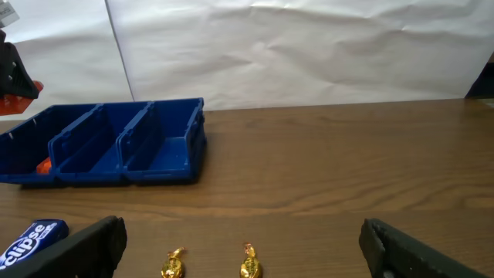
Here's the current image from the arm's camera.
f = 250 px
sideways + vertical offset from gripper axis to the gold-wrapped candy located at [251, 266]
I need it in millimeters.
Answer:
right: 4 mm, down: 154 mm
Tell me how to nudge the arm so it's aiming right at the blue pack located at [47, 231]. I need it in millimeters.
Answer:
left: 229 mm, down: 152 mm
Give me the depth of the gold-wrapped candy located at [251, 266]. I need it in millimeters.
Answer:
250 mm
Does reaching the rigid blue plastic tray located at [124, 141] mean moving the hand left or right?
Answer:
left
